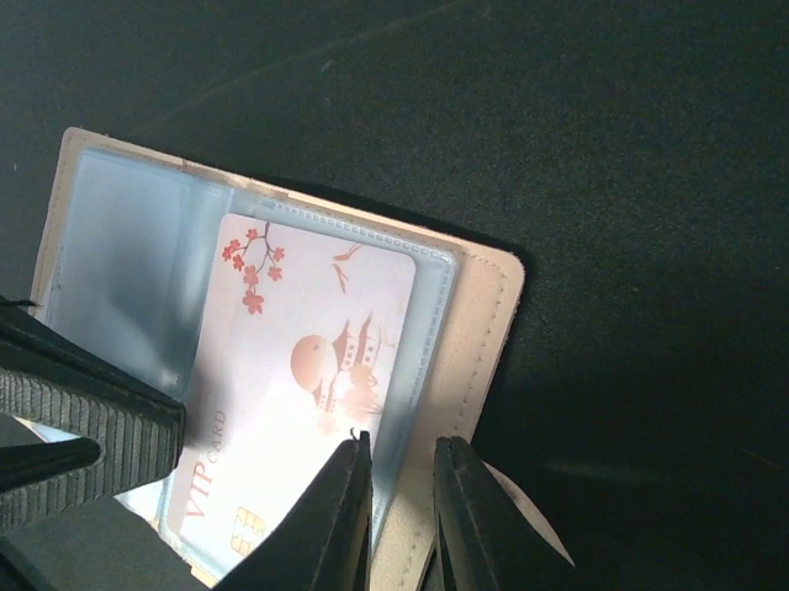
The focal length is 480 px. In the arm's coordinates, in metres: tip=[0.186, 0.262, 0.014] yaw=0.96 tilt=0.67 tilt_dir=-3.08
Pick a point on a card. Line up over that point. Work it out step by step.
Card: pixel (305, 310)
Where the gripper would land: (413, 458)
Error right in the image ≈ -0.025 m
Error up in the image ≈ 0.031 m
Image right, in the arm's axes = (cos(yaw), sin(yaw)) = (cos(0.96), sin(0.96)) = (0.574, 0.819)
Image up, in the arm's axes = (-sin(yaw), cos(yaw)) = (-0.819, 0.574)
Move = error right × image right + error up × image up = -0.025 × (0.574, 0.819) + 0.031 × (-0.819, 0.574) = (-0.040, -0.003) m
New position = tip + move = (0.186, 0.262) + (-0.040, -0.003) = (0.146, 0.259) m
Distance to move = √((-0.040)² + (-0.003)²) = 0.040 m
Lined up to begin with (within 0.02 m)? 0.040 ≥ 0.02, so no
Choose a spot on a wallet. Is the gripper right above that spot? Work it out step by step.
Wallet: pixel (466, 282)
Where the gripper would land: (413, 458)
Error right in the image ≈ 0.012 m
Error up in the image ≈ 0.037 m
Image right, in the arm's axes = (cos(yaw), sin(yaw)) = (cos(0.96), sin(0.96)) = (0.574, 0.819)
Image up, in the arm's axes = (-sin(yaw), cos(yaw)) = (-0.819, 0.574)
Move = error right × image right + error up × image up = 0.012 × (0.574, 0.819) + 0.037 × (-0.819, 0.574) = (-0.023, 0.031) m
New position = tip + move = (0.186, 0.262) + (-0.023, 0.031) = (0.163, 0.293) m
Distance to move = √((-0.023)² + 0.031²) = 0.039 m
Lined up (within 0.02 m)? 0.039 ≥ 0.02, so no
